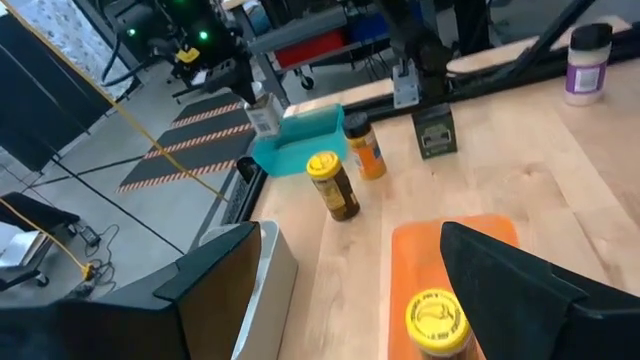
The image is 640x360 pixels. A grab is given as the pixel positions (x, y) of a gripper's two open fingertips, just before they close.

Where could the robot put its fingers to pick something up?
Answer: [[559, 53], [620, 46]]

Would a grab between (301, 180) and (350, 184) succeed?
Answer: Yes

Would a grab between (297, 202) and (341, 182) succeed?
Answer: No

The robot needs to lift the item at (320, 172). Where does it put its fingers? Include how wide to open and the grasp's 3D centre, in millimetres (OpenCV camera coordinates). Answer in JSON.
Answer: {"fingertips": [[307, 187], [350, 166]], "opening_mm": 70, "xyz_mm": [10, -9, 478]}

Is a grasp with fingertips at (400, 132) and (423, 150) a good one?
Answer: No

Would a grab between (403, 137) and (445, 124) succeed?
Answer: No

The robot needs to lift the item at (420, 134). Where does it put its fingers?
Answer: [[409, 130], [460, 125]]

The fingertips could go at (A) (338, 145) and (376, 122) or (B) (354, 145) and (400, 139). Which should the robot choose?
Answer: A

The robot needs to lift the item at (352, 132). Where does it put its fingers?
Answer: [[340, 143], [378, 128]]

